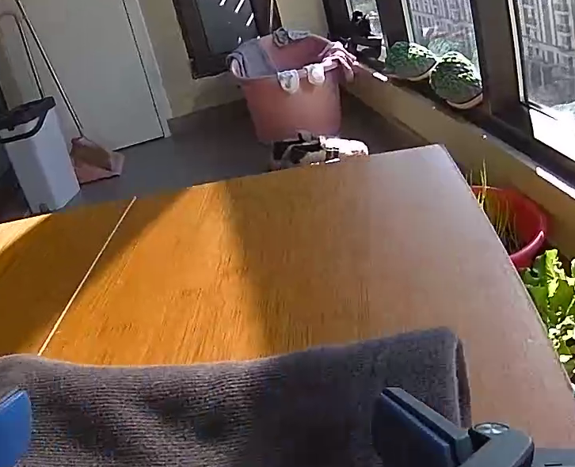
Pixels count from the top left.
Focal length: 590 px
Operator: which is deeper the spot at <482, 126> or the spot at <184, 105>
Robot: The spot at <184, 105>
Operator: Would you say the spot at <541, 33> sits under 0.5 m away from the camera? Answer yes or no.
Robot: No
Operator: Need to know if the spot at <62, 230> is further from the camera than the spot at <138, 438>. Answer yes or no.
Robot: Yes
